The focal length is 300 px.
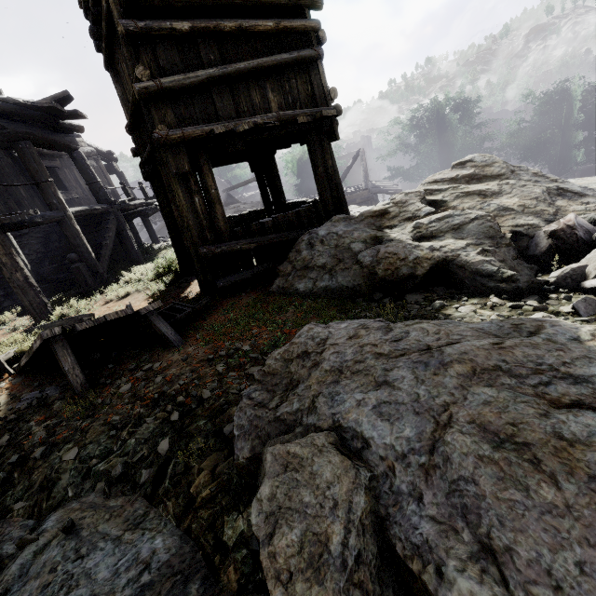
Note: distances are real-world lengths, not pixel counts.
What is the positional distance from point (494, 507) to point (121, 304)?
7466mm

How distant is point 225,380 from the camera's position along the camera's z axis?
3.24 meters

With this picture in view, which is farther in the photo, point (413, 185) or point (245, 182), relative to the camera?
point (413, 185)

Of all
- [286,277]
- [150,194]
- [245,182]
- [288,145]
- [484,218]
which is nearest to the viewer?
[484,218]

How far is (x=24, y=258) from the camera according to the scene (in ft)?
30.4

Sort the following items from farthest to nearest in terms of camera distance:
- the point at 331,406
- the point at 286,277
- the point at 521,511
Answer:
the point at 286,277 > the point at 331,406 > the point at 521,511

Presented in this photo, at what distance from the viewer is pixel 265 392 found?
213 centimetres

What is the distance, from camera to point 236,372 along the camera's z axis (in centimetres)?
333

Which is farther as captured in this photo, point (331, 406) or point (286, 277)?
point (286, 277)

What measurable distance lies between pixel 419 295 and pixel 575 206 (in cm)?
263

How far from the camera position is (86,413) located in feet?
11.0

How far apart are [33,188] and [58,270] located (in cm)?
297

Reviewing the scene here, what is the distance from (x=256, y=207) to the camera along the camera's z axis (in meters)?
27.2

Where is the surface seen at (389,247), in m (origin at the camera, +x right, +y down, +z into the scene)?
(1.32, -0.73, 4.30)

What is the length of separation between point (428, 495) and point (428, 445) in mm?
198

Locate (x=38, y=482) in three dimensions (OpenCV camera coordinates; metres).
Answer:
(-2.37, 1.69, 2.73)

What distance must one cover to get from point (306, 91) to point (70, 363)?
21.0ft

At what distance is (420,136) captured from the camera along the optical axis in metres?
32.2

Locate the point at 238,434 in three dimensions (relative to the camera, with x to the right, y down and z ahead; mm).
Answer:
(-386, 890, 1944)

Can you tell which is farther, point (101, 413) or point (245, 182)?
point (245, 182)

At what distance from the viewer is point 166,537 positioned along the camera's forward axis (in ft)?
6.57

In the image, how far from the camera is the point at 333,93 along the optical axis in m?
6.27

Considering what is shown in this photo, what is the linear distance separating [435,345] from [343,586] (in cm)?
119
